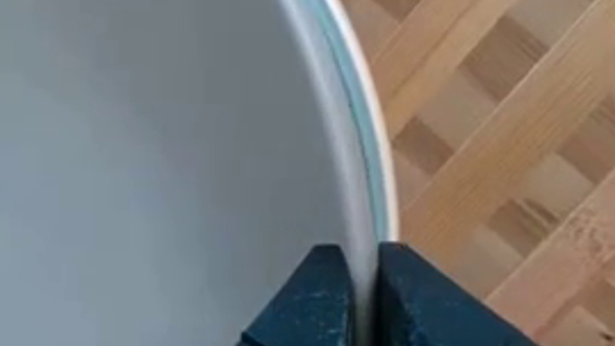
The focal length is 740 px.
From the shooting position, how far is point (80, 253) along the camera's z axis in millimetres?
148

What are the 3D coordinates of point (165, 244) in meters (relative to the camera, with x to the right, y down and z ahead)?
(-0.027, 0.013, 0.138)

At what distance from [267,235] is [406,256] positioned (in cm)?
3.1

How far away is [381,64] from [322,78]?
0.061 meters

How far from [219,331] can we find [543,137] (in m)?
0.078

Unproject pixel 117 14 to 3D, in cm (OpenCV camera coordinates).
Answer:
(-3.4, -2.9, 13.1)

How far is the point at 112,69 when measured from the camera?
0.136 metres

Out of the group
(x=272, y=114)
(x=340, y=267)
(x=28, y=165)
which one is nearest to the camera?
(x=340, y=267)

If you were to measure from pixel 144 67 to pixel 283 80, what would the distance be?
1.28 inches

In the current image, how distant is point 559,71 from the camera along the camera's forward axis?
154 millimetres

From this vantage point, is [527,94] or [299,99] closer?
[299,99]

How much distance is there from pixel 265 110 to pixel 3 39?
6.4 cm

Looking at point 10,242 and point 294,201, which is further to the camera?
point 10,242

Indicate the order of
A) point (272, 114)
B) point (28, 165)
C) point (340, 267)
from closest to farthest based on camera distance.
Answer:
point (340, 267) → point (272, 114) → point (28, 165)

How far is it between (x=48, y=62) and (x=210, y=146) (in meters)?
0.041

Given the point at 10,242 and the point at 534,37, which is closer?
the point at 10,242

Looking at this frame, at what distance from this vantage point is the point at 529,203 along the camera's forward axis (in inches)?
12.84

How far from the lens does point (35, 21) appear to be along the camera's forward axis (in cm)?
14.2

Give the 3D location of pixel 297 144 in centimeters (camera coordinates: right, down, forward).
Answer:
(-0.2, -0.4, 11.4)

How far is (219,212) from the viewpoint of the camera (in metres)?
0.129

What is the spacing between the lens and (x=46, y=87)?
144 millimetres

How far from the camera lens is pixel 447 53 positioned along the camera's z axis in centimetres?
15.8

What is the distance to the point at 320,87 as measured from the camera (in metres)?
0.102
